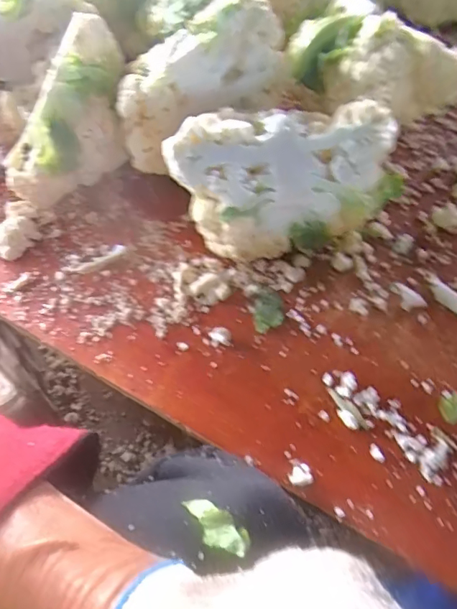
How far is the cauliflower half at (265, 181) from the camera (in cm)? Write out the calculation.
Edge pixels: (162, 151), (397, 138)
Actual size ≈ 19.7 cm
Size in the image = √((397 − 162)² + (151 − 138)²) = 235 px
Focal length ≈ 480 px
Distance = focal length × actual size ÷ size in the image = 480 × 19.7 ÷ 235 = 40.2 cm
